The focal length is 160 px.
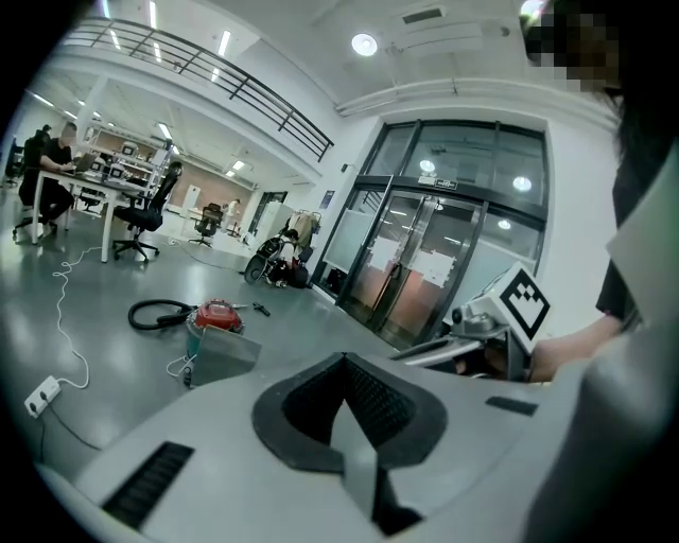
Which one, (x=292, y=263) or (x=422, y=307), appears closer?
(x=422, y=307)

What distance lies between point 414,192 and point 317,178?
8.401 ft

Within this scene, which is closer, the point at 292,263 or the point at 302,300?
the point at 302,300

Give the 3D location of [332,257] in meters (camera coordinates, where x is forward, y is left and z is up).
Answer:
(3.441, 0.217, 0.336)

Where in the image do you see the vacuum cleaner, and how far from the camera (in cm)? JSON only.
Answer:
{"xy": [218, 315], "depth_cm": 67.1}

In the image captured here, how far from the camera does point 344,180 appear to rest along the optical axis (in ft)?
10.576

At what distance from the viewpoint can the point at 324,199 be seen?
3.494 meters

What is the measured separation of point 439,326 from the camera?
1.896 metres

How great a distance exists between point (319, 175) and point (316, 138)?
3.354ft

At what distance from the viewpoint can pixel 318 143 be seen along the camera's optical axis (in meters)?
3.646

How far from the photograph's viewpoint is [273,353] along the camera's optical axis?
1171 mm

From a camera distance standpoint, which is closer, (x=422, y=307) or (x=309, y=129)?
(x=422, y=307)

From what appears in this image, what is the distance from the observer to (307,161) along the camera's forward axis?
337.2 centimetres

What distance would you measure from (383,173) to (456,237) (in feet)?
7.076

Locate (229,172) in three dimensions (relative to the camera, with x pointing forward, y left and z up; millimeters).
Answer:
(5434, 4911, 4377)

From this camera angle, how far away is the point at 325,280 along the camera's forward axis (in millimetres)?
3509

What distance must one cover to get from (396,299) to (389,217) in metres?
1.434

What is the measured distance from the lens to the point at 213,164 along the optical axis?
5125 mm
